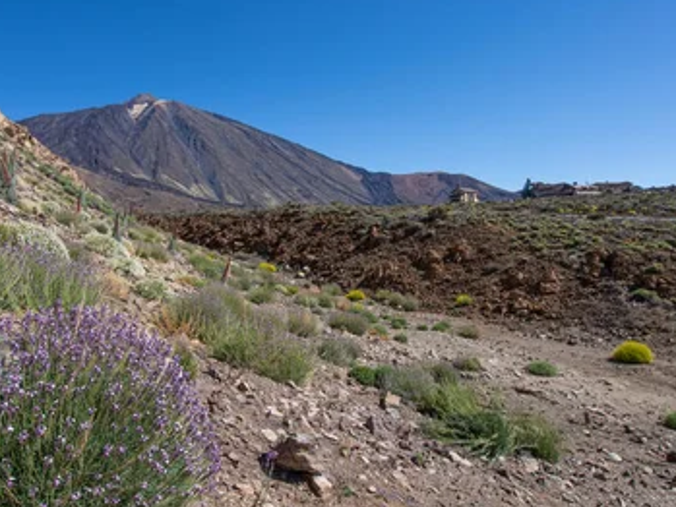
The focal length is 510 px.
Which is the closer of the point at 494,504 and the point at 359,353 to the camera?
the point at 494,504

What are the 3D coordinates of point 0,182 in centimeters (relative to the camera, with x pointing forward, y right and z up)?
(1003, -721, 150)

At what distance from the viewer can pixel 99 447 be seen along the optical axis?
2.08 metres

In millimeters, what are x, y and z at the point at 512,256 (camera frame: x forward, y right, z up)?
(22488, 7128, -96)

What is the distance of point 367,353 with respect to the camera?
961 centimetres

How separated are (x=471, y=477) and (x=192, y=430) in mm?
3322

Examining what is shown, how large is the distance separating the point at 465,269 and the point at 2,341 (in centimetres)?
2094

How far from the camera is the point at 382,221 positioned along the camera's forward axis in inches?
1136

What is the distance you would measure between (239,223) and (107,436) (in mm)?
31011

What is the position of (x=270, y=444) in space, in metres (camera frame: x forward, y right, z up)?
(4.05, -0.56, -1.51)

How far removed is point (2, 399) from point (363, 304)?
15836 millimetres

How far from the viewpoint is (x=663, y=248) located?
2334 cm

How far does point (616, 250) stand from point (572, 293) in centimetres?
379

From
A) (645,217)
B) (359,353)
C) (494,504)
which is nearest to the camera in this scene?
(494,504)

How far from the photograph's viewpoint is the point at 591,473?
19.2 ft

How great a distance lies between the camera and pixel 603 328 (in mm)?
17563

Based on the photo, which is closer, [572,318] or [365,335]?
[365,335]

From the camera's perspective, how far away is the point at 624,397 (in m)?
10.1

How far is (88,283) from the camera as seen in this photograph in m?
5.11

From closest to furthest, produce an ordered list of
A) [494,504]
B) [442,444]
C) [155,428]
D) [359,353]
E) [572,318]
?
[155,428] → [494,504] → [442,444] → [359,353] → [572,318]

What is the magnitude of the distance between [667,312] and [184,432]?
63.0 ft

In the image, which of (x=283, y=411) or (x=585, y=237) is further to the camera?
(x=585, y=237)

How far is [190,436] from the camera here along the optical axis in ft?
7.92
